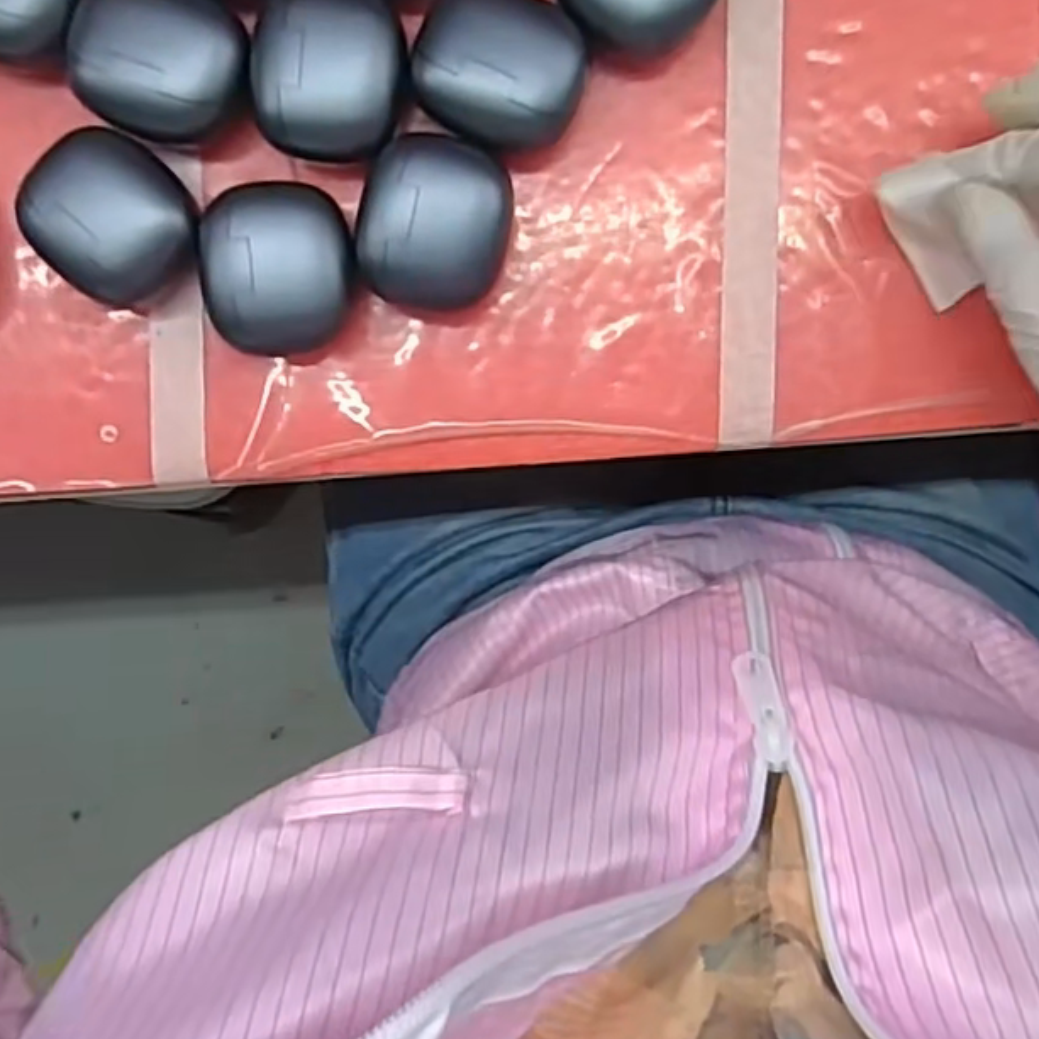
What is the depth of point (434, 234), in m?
0.312
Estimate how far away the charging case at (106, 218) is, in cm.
32.8
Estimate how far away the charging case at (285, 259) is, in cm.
32.9
